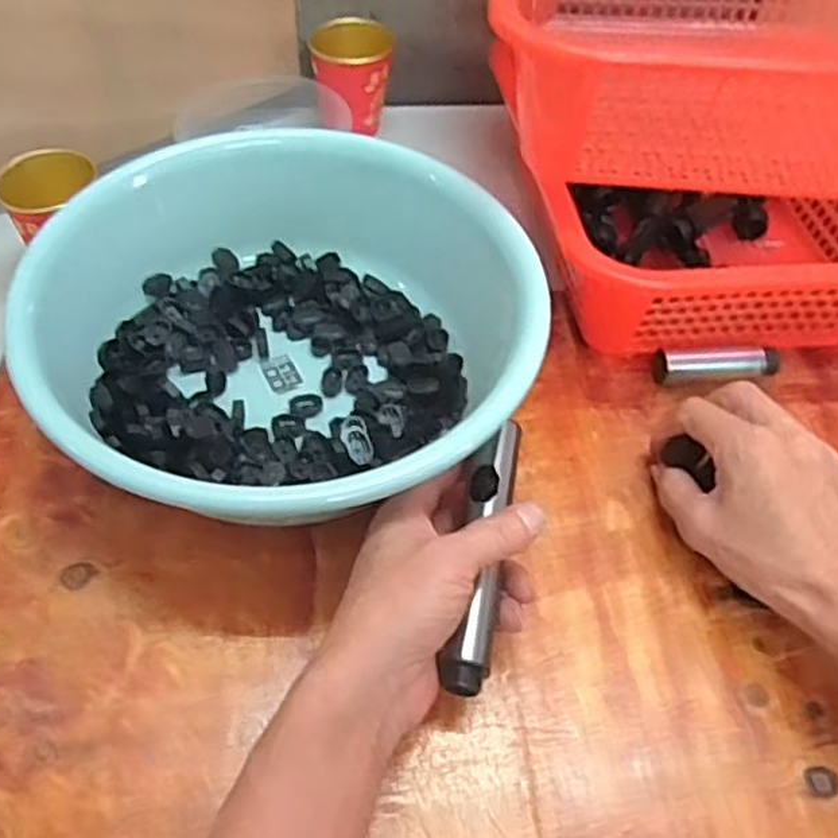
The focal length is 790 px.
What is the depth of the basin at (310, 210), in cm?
49.4
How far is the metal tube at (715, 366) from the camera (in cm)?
51.6
